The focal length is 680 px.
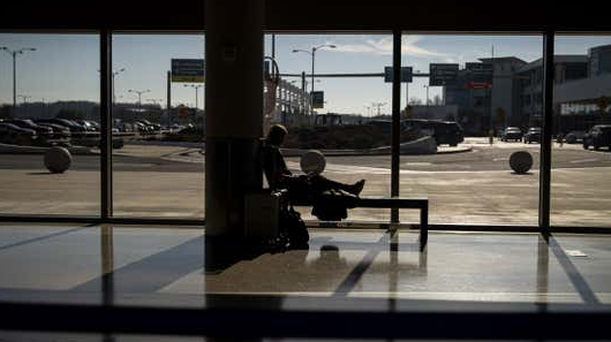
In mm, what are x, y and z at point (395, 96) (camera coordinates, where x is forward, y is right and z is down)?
(10439, 1387, -1148)

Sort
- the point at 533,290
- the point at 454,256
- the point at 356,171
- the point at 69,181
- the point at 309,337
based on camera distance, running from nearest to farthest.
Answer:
the point at 309,337 → the point at 533,290 → the point at 454,256 → the point at 69,181 → the point at 356,171

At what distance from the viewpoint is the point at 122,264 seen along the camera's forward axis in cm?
775

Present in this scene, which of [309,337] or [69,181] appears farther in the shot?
[69,181]

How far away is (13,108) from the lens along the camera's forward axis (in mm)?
16122

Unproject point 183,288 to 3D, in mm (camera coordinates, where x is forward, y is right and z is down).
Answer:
(6606, -1170, 1131)

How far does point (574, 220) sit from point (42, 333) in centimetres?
940

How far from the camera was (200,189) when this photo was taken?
16844mm

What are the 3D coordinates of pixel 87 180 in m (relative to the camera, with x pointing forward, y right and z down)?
(18.98, -6.05, 0.25)

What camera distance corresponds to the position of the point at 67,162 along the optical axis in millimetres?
21776

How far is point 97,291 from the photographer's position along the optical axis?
645 cm

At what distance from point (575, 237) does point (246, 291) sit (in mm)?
5700

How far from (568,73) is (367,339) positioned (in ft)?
112

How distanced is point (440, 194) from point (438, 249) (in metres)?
7.09

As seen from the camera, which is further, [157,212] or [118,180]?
[118,180]

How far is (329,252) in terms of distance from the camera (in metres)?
8.54

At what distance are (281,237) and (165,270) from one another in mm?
1847

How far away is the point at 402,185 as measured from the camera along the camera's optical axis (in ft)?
59.4

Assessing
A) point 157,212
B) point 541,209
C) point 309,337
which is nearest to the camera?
point 309,337

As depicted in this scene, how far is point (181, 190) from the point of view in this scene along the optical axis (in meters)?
16.5

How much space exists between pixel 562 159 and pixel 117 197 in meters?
22.6

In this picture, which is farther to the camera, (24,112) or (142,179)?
(142,179)

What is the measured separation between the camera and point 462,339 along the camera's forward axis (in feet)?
17.7
